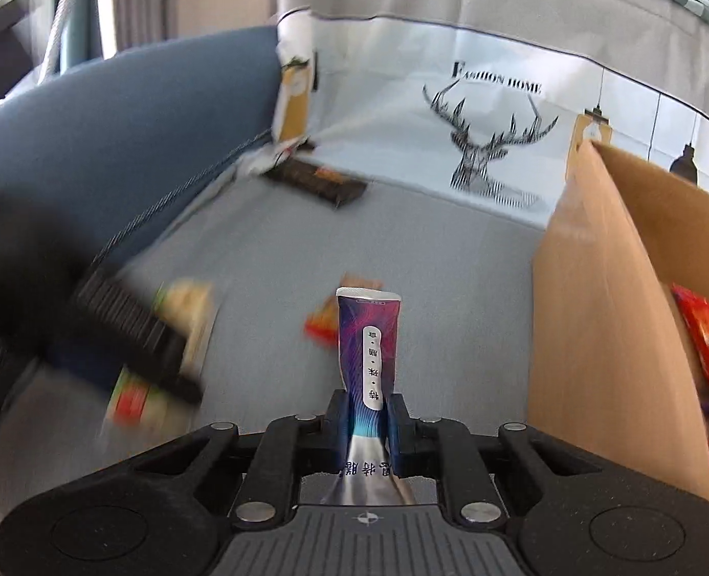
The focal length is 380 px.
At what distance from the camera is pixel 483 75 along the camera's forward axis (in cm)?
44.8

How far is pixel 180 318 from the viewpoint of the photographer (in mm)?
216

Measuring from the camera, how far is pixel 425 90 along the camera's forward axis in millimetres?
473

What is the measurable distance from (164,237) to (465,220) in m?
0.295

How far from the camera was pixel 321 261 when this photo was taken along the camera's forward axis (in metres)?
0.311

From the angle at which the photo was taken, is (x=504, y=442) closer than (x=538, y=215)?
Yes

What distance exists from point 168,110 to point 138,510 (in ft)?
1.067

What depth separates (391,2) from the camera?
1.431 feet

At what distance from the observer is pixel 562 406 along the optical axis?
0.509ft

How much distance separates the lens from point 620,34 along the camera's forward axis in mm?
357

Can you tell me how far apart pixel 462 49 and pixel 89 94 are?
1.511ft

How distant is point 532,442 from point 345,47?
568 millimetres

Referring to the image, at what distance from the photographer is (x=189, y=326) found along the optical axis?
21.4cm

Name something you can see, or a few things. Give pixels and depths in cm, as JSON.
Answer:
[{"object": "purple sachet", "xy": [367, 347], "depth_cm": 12.6}, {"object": "cardboard box", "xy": [608, 326], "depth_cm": 13.1}]

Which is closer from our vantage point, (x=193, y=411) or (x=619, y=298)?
(x=619, y=298)

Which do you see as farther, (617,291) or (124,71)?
(124,71)

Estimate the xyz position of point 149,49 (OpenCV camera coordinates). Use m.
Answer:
(-0.212, -0.249, 0.296)

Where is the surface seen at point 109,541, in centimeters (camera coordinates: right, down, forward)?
(-3.9, 3.8, 4.0)
